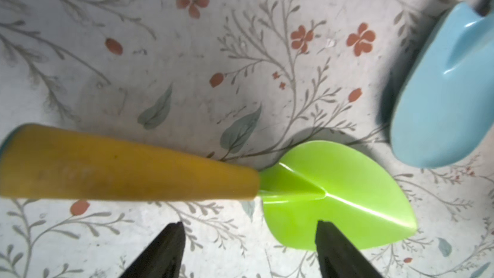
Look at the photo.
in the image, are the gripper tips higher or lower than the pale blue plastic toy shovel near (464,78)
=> Lower
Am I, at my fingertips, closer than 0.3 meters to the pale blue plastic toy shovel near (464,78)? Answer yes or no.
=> Yes
